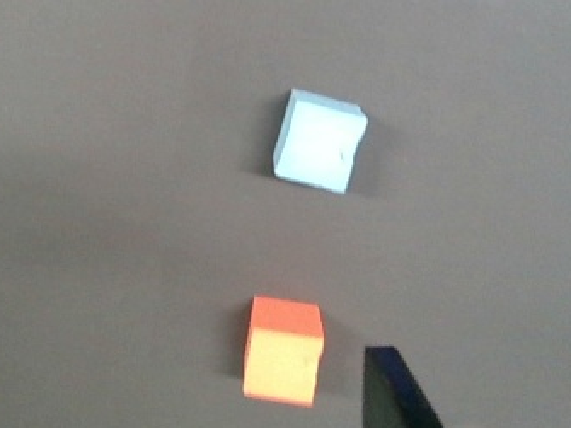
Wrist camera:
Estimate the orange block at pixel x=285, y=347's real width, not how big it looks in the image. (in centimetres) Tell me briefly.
Something like 6.1 cm.
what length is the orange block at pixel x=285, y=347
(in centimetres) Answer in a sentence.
I'd guess 8.8 cm.
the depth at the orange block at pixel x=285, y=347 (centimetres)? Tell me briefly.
About 56.2 cm.
